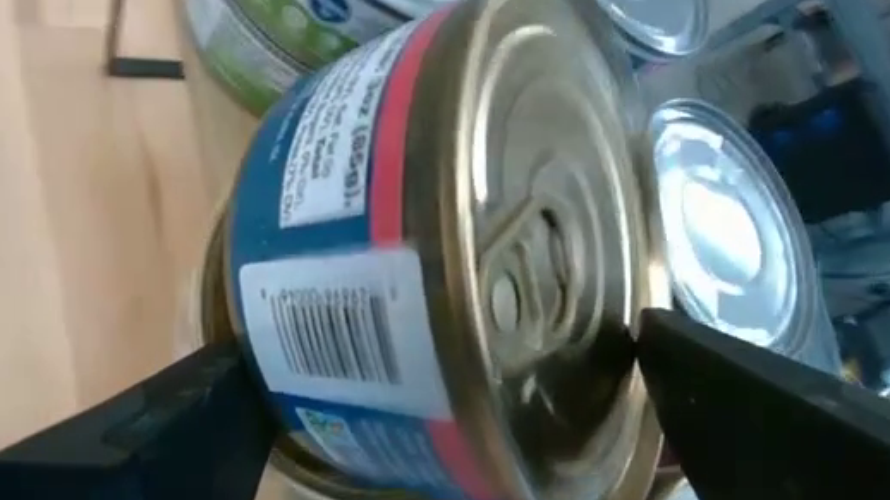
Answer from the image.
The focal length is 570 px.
Centering the tool tip on the gold-lidded can at pixel (438, 263) calls for a sideways translation of 0.007 metres to the left.
From the hand camera's perspective, the gold-lidded can at pixel (438, 263) is offset from the gripper centerline by 0.031 metres up.
